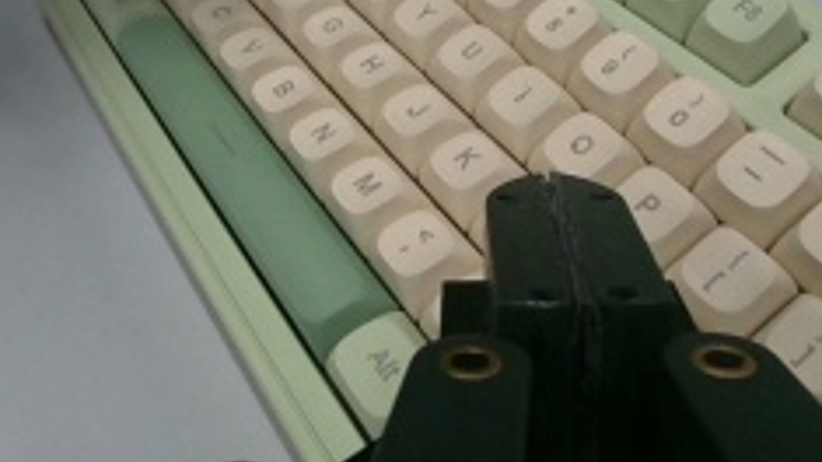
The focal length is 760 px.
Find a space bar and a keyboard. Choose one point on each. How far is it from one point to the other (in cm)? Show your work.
Space bar: pixel (327, 285), depth: about 14.5 cm
Keyboard: pixel (428, 22), depth: about 18.1 cm
Offset in the image plane: about 6.0 cm
Depth offset = 18.1 - 14.5 = 3.6 cm
Total distance = sqrt(offset in the image plane^2 + depth offset^2) = sqrt(6.0^2 + 3.6^2) = 7.0 cm
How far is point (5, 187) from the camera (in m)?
0.214
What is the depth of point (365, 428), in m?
0.130
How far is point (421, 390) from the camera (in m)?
0.066
